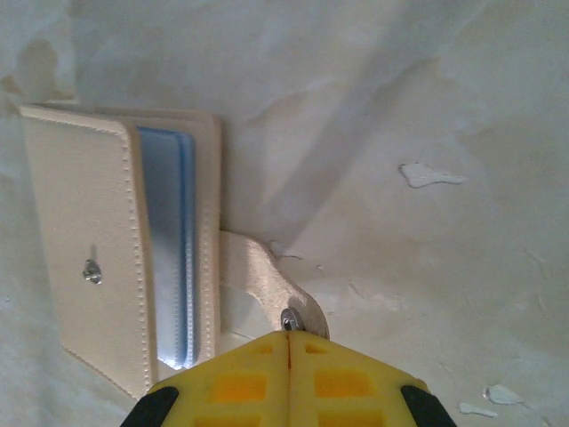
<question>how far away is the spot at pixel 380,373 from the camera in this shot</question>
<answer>It's roughly 6.9 cm from the lens.</answer>
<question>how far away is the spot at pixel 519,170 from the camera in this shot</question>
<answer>It's roughly 9.0 cm from the lens.</answer>
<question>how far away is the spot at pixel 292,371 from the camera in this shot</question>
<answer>It's roughly 7.0 cm from the lens.</answer>
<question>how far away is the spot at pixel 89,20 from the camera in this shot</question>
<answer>It's roughly 12.9 cm from the lens.</answer>
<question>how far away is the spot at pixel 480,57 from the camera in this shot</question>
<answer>It's roughly 8.7 cm from the lens.</answer>
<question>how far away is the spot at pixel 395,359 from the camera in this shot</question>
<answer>It's roughly 11.7 cm from the lens.</answer>
